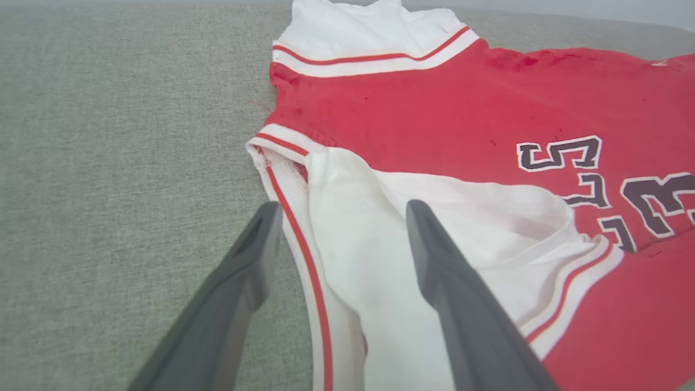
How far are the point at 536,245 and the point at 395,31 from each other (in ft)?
0.633

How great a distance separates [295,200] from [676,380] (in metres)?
0.220

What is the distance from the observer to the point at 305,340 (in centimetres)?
14.0

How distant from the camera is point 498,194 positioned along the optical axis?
176 mm

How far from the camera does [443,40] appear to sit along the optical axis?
25.1 centimetres

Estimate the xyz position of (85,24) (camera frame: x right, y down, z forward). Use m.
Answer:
(-0.190, -0.124, 0.227)

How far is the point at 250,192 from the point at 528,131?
191 millimetres

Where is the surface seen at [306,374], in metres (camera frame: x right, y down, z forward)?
(-0.017, 0.074, 0.134)

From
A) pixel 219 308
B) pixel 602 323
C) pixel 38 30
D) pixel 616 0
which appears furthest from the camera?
pixel 616 0

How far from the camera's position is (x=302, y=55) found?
0.216 metres

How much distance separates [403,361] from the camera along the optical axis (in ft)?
0.421

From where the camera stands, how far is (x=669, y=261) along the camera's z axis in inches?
7.24

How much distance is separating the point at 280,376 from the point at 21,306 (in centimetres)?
11.0

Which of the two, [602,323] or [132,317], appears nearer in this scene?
[132,317]

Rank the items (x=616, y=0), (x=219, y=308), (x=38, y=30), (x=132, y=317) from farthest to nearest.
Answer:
(x=616, y=0)
(x=38, y=30)
(x=132, y=317)
(x=219, y=308)

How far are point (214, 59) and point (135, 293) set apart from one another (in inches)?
6.14

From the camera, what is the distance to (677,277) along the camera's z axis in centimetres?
18.0

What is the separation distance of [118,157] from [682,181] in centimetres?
37.6

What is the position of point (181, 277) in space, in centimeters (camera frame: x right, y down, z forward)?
(-7.3, 3.6, 14.4)

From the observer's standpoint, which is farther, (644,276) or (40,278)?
(644,276)

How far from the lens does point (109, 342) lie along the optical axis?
0.422 feet

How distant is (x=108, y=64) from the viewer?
0.204 metres

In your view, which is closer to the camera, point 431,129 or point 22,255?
point 22,255
